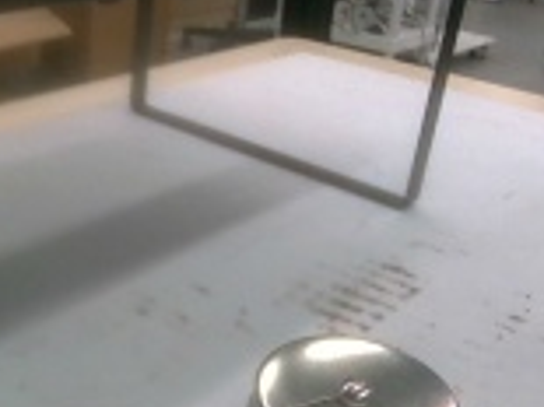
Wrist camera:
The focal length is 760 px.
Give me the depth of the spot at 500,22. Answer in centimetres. About 436.8 centimetres.
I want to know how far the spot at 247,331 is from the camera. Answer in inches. About 12.1 inches.
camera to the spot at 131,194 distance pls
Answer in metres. About 0.409 metres.
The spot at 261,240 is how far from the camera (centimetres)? About 38.0 centimetres.
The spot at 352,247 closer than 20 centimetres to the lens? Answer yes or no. No.
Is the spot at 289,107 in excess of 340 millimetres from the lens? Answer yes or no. Yes.
